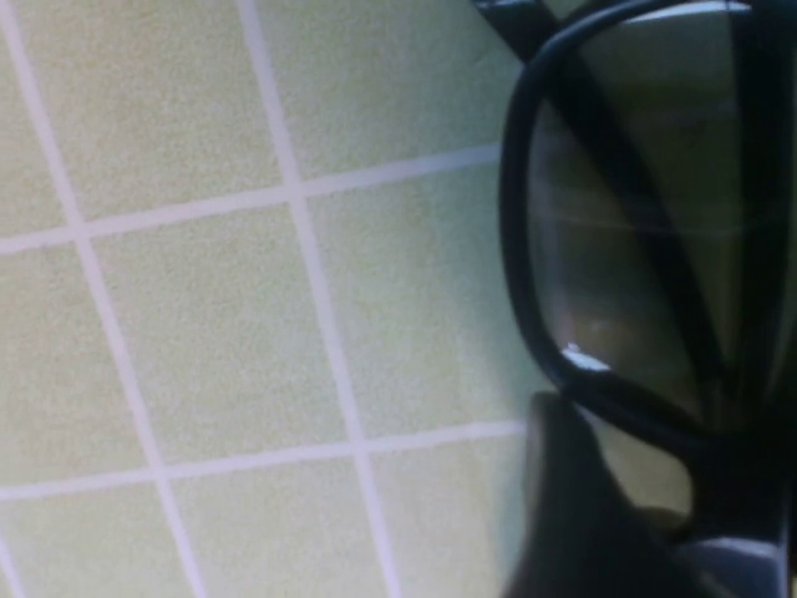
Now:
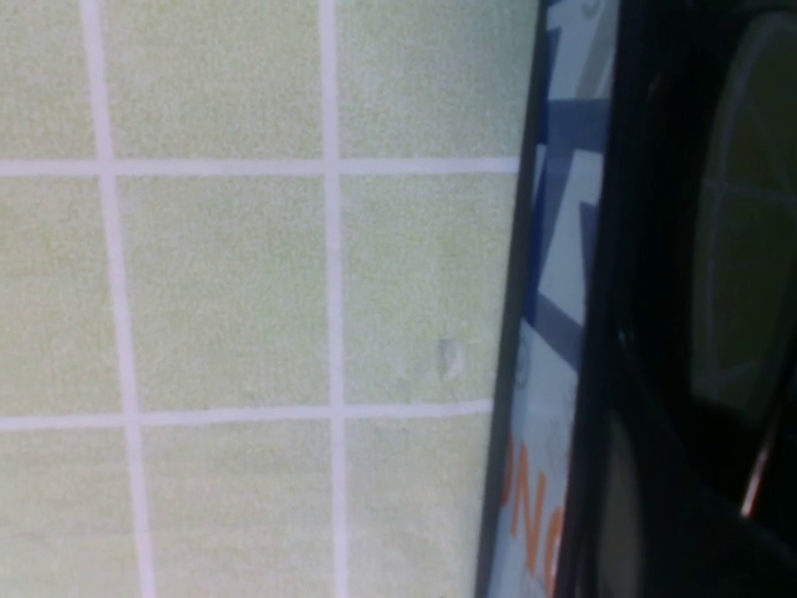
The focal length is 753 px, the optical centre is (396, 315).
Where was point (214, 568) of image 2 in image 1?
out of view
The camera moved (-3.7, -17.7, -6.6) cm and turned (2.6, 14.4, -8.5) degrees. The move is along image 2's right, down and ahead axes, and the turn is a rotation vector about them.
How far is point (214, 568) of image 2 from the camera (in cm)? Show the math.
Same point in image 1: out of view, so can't triangulate
Estimated depth ≈ 15.7 cm
